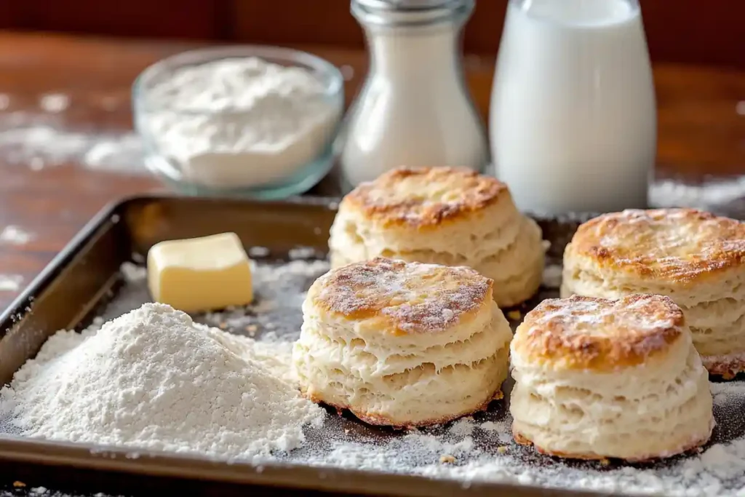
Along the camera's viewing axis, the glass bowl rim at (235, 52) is 76 centimeters out.
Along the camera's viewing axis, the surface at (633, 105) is 65 centimeters out.
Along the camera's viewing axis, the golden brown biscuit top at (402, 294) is 54 centimeters out.
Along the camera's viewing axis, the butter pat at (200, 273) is 61 centimeters out.
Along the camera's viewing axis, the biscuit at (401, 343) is 52 centimeters out.
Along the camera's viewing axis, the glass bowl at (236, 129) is 69 centimeters out.
